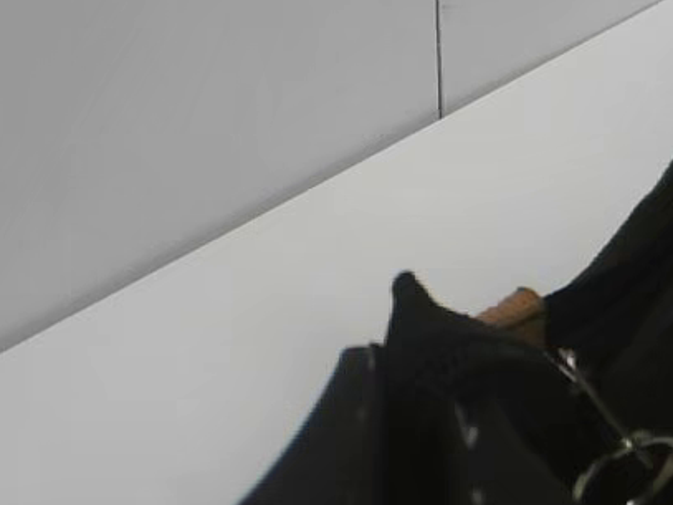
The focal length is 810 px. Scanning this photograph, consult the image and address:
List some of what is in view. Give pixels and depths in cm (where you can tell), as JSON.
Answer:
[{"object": "ring", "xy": [629, 469]}, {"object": "grey panelled wall", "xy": [192, 35], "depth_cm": 44.8}]

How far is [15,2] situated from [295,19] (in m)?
0.158

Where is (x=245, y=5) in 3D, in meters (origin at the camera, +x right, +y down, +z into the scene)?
(-0.052, -0.140, 0.458)

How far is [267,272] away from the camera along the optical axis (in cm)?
49.5

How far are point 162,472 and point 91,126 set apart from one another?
0.183m

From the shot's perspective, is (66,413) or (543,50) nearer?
(66,413)

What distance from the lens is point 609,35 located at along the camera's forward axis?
662 mm

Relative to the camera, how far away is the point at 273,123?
514mm

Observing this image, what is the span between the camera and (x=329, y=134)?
0.548 metres

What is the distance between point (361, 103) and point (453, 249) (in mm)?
127

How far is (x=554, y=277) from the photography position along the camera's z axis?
1.514 ft

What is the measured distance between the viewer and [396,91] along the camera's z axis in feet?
1.850

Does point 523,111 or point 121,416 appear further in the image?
point 523,111

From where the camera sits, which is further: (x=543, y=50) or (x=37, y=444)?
(x=543, y=50)

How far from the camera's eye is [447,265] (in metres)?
0.482

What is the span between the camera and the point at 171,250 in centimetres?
51.7

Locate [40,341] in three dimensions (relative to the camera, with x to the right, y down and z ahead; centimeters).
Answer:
(-16.3, 4.8, 46.8)

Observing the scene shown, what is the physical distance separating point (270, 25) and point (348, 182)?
0.126 meters
